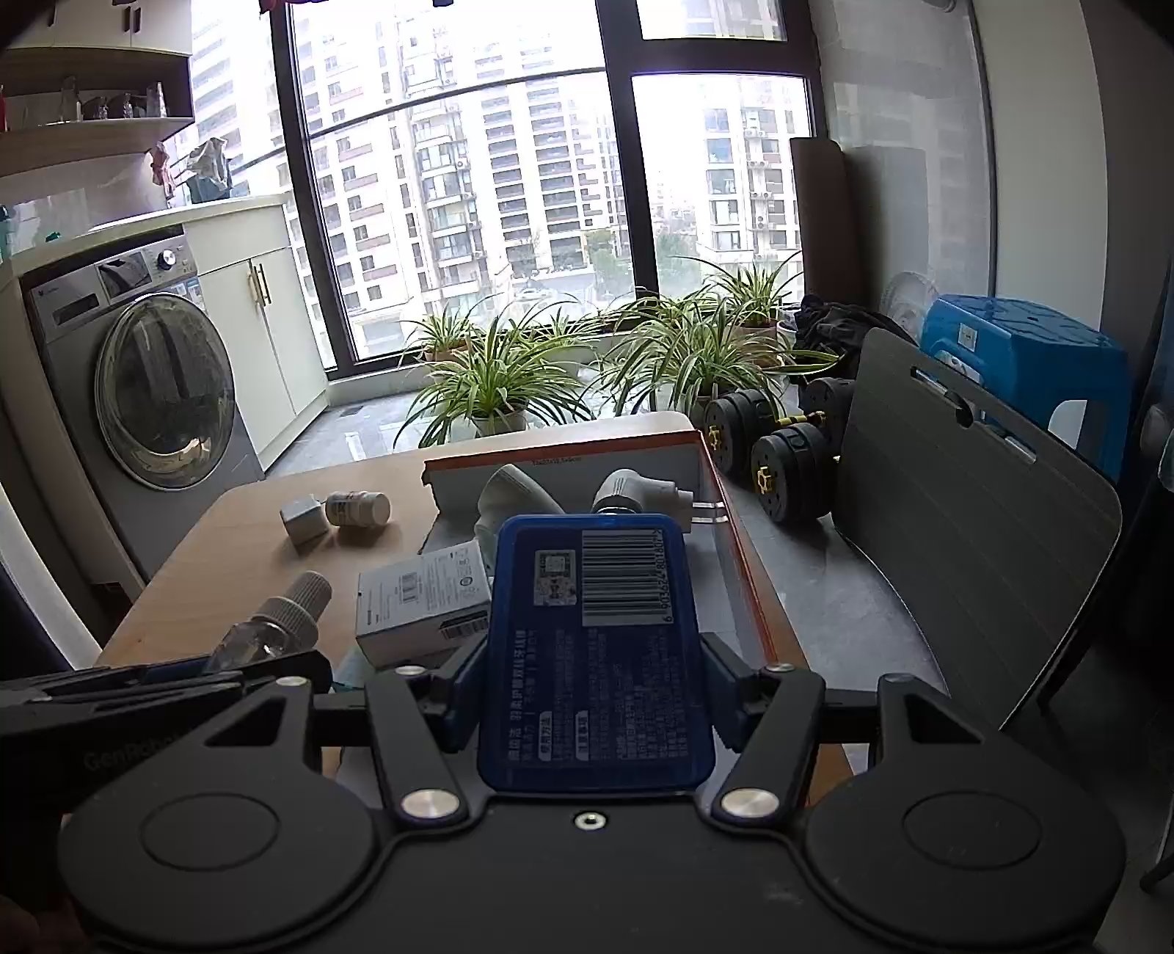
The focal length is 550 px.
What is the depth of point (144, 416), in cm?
94.1
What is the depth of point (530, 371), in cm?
133.3
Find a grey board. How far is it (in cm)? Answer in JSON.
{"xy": [992, 538], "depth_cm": 54.1}
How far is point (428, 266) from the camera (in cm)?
180.2
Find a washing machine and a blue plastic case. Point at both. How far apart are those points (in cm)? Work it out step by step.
Washing machine: at (132, 352), depth ≈ 88.1 cm
Blue plastic case: at (593, 671), depth ≈ 12.3 cm
Offset across the image ≈ 112.0 cm
Depth offset = 88.1 − 12.3 = 75.8 cm
Straight-line distance = √(offset across the image² + depth offset²) = √(112.0² + 75.8²) = 135.2 cm
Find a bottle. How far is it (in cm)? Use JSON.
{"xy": [360, 508], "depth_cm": 44.5}
